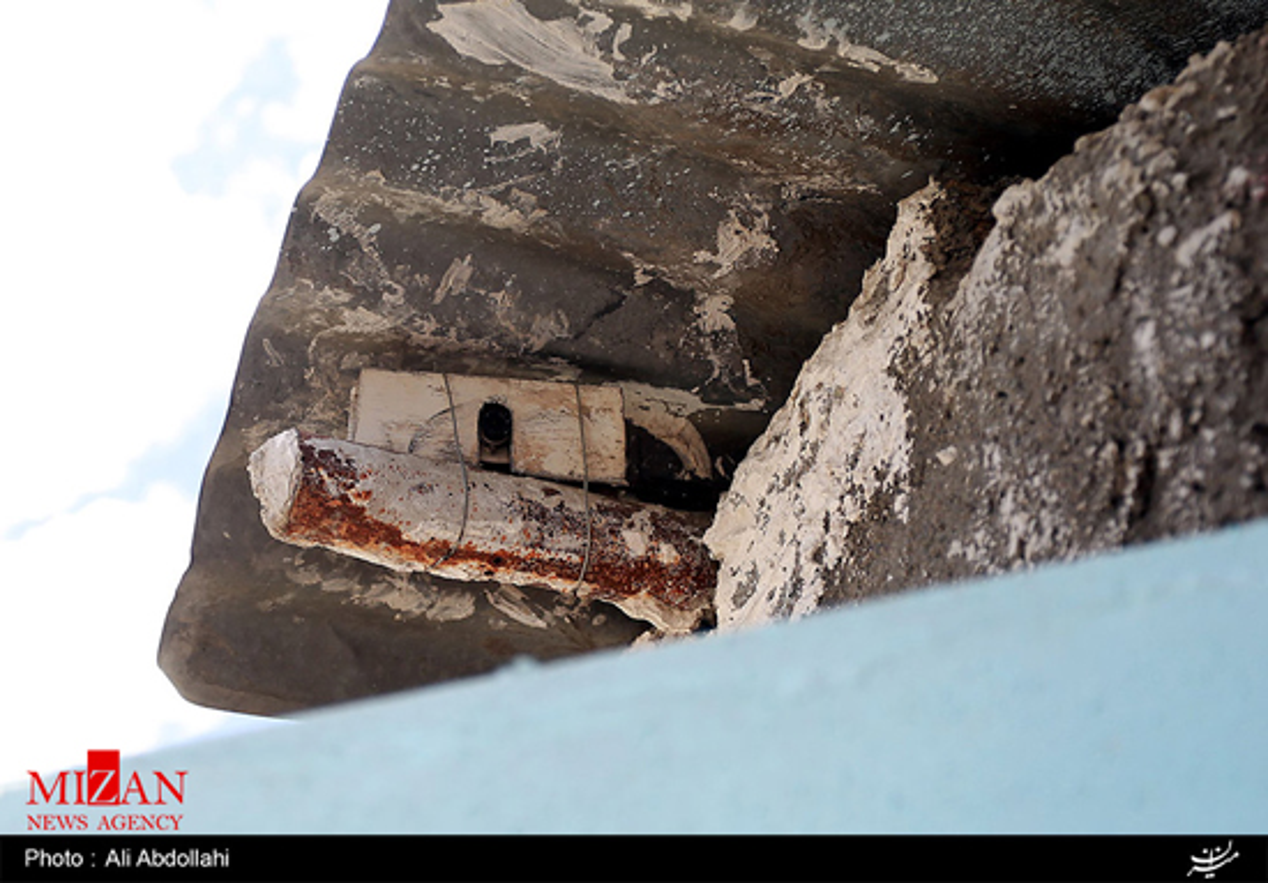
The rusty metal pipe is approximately 0.064 m in width.
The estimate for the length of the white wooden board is 0.175 m.
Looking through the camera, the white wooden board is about 1.040 m away.
